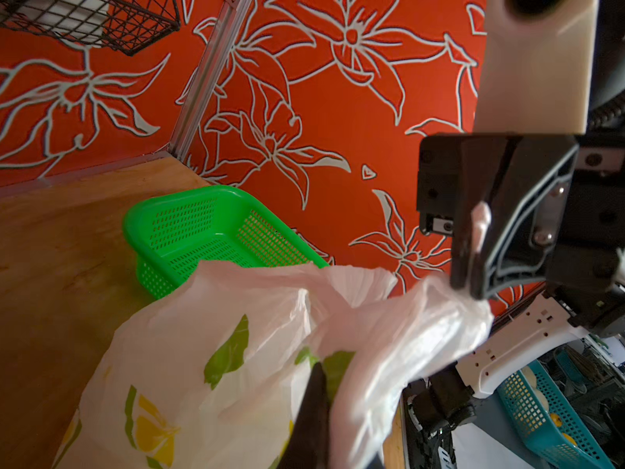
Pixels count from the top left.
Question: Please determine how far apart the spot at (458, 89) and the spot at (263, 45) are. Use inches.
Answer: 17.4

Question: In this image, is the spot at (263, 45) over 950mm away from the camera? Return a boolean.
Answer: False

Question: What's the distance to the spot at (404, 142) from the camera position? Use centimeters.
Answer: 60.6

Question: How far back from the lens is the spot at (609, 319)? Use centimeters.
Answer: 31.7

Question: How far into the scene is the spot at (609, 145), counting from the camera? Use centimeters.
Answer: 11.3

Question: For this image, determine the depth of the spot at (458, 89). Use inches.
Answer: 21.2

